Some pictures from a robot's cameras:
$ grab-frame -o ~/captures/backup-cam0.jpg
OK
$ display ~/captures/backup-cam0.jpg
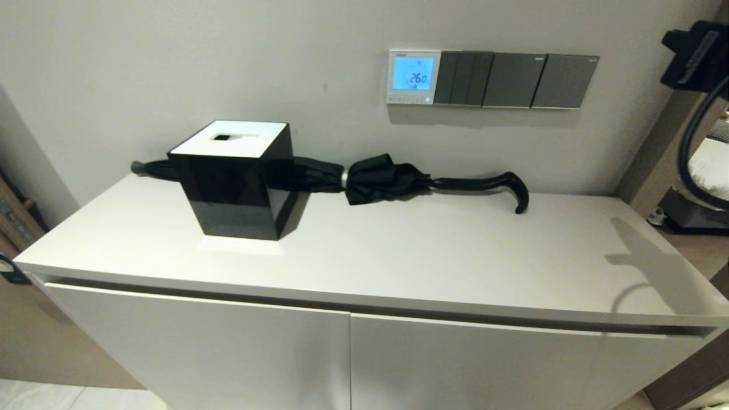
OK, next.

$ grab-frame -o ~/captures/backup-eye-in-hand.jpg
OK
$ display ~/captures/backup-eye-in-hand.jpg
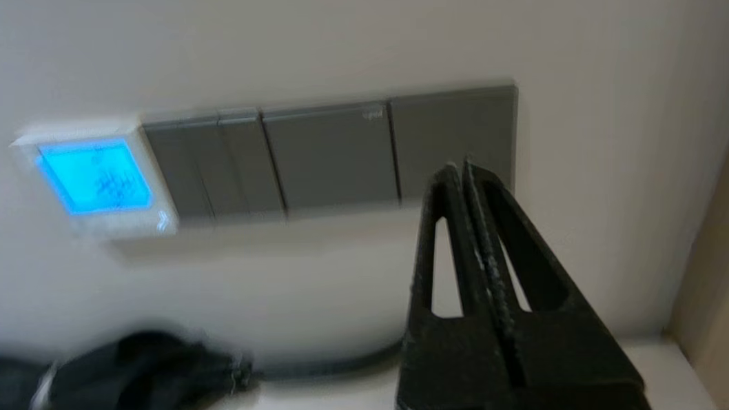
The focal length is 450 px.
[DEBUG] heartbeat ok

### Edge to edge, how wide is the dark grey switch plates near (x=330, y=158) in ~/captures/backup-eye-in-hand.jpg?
3.3 in

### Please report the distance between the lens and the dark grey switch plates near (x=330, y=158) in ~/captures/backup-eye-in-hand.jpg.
12.3 in

